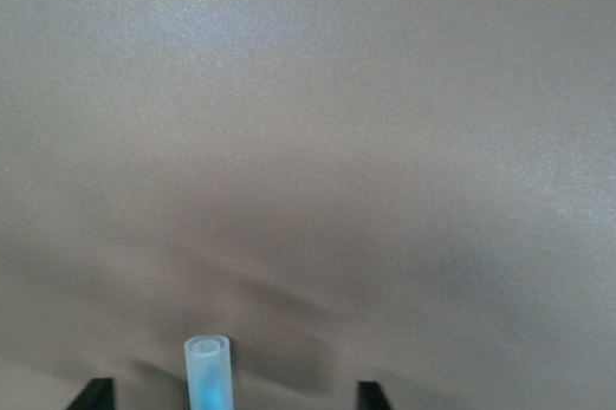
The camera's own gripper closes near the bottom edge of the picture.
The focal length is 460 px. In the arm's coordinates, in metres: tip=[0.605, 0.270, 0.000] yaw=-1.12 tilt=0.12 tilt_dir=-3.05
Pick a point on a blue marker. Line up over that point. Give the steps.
Blue marker: pixel (211, 388)
Going straight down, the gripper lands at: (240, 391)
Error right in the picture ≈ -0.009 m
Error up in the picture ≈ 0.006 m
Picture right, in the arm's axes = (cos(yaw), sin(yaw)) = (cos(-1.12), sin(-1.12)) = (0.436, -0.900)
Picture up, in the arm's axes = (-sin(yaw), cos(yaw)) = (0.900, 0.436)
Move = error right * picture right + error up * picture up = -0.009 * (0.436, -0.900) + 0.006 * (0.900, 0.436) = (0.001, 0.011) m
Target = tip + move = (0.605, 0.270) + (0.001, 0.011) = (0.606, 0.281) m
Distance to move = sqrt(0.001^2 + 0.011^2) = 0.011 m
Lined up already (within 0.02 m)? 0.011 < 0.02, so yes
